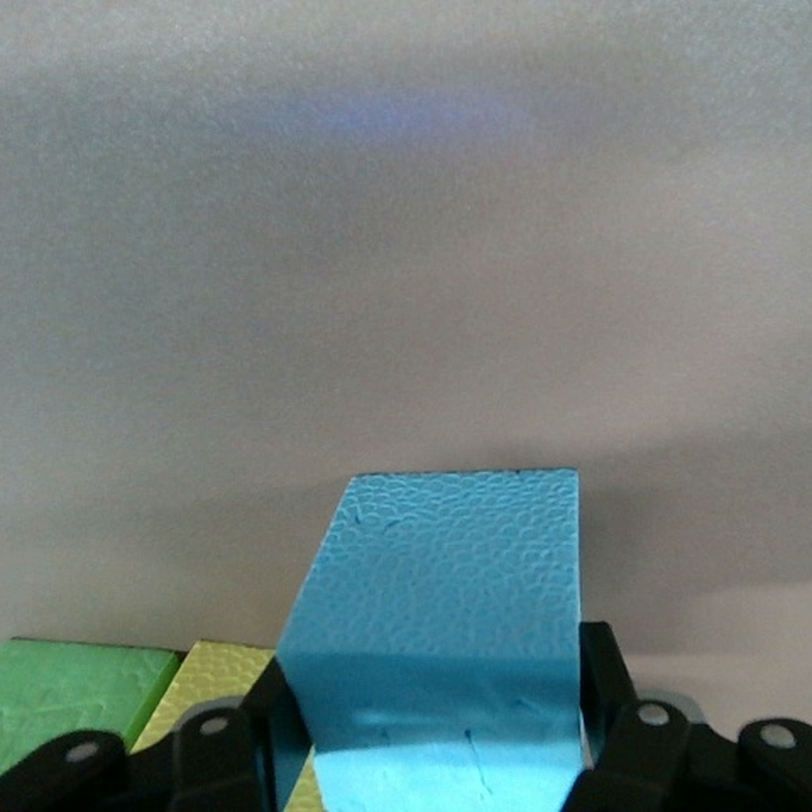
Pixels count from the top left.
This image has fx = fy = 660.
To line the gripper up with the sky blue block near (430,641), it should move 0 cm to the left and 2 cm up.
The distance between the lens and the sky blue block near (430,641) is 13 cm.
